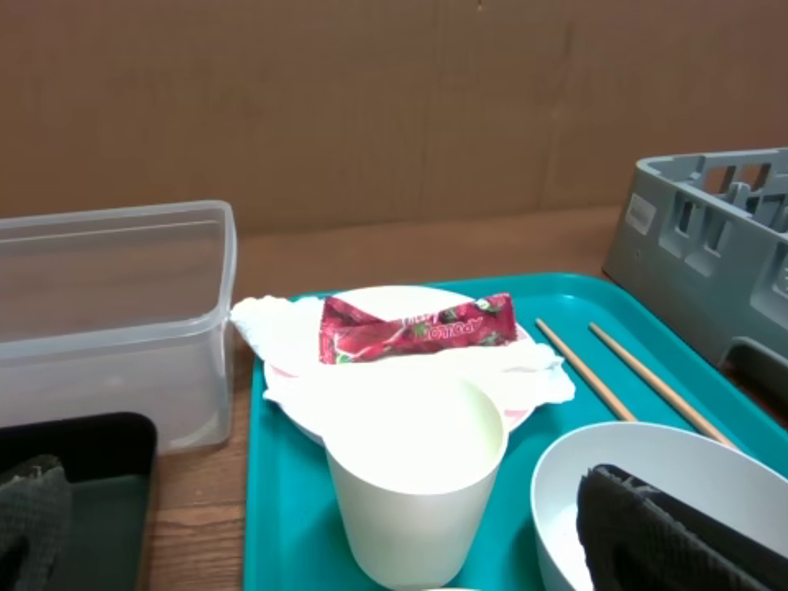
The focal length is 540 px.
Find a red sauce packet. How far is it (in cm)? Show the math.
Position in the image: (360, 339)
Opposite edges: (320, 331), (515, 327)
Apparent span = √((515 − 320)² + (331 − 327)²) = 195 px
Actual span ≈ 13.3 cm
Depth = focal length × actual span ÷ apparent span = 540 × 13.3 ÷ 195 = 36.8 cm
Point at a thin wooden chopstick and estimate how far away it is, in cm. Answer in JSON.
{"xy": [680, 404], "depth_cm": 33.3}
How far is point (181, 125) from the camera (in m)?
0.559
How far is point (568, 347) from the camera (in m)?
0.397
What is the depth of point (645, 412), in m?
0.332
